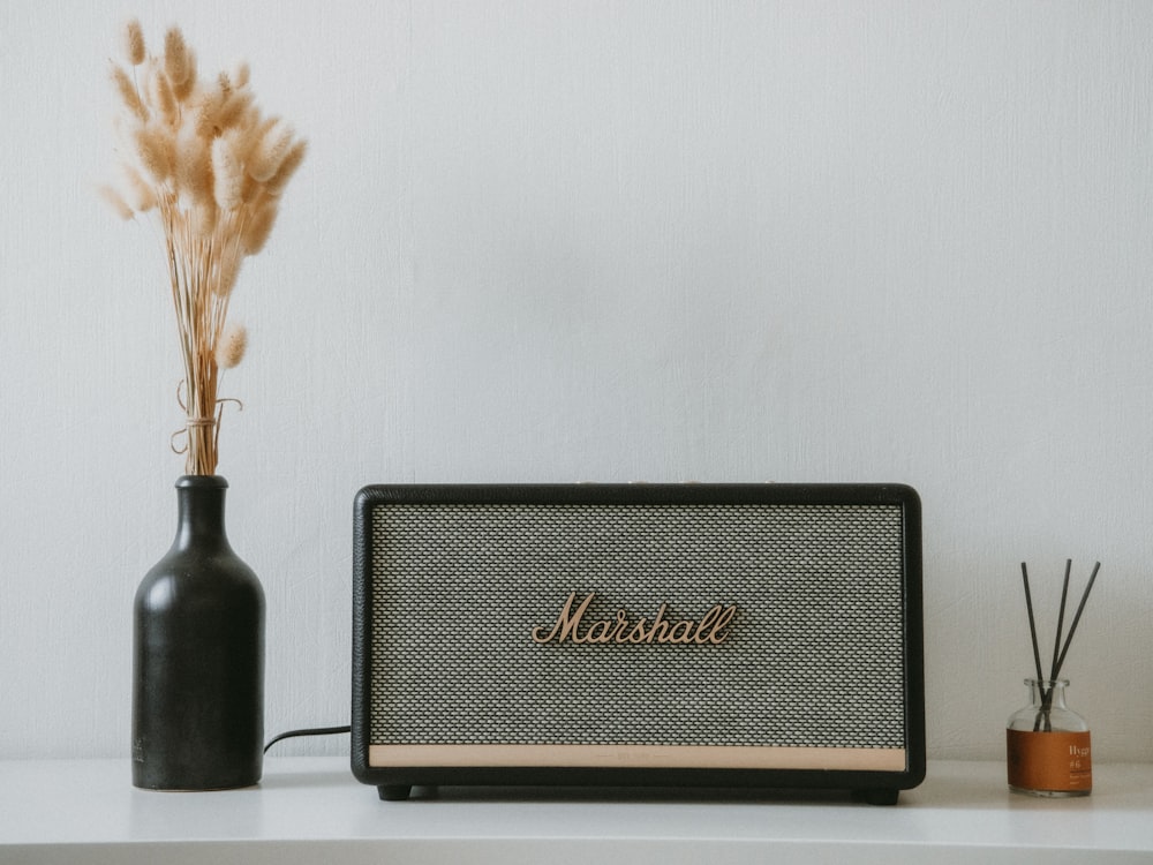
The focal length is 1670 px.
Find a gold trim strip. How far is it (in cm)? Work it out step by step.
Pixel: (635, 754)
Opposite edges: (368, 754), (903, 759)
Apparent span = sqrt((903 - 368)**2 + (759 - 754)**2) = 535 px
Physical span ~ 32.3 cm
Depth = focal length * physical span / apparent span = 1670 * 32.3 / 535 = 100.8 cm
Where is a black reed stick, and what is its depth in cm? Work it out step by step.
Pixel: (1031, 623)
Opposite edges: (1023, 562), (1039, 685)
Apparent span = sqrt((1039 - 1023)**2 + (685 - 562)**2) = 124 px
Physical span ~ 8.1 cm
Depth = focal length * physical span / apparent span = 1670 * 8.1 / 124 = 109.1 cm
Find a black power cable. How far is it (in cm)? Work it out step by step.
Pixel: (306, 734)
Opposite edges: (264, 746), (351, 727)
Apparent span = sqrt((351 - 264)**2 + (746 - 727)**2) = 89 px
Physical span ~ 6.1 cm
Depth = focal length * physical span / apparent span = 1670 * 6.1 / 89 = 114.5 cm
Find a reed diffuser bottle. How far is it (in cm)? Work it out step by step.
Pixel: (1049, 719)
Opposite edges: (1047, 795), (1068, 562)
Apparent span = sqrt((1068 - 1047)**2 + (795 - 562)**2) = 234 px
Physical span ~ 14.6 cm
Depth = focal length * physical span / apparent span = 1670 * 14.6 / 234 = 104.2 cm
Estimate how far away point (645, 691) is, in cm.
101.7
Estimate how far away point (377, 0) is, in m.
1.25
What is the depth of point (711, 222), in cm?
123.1
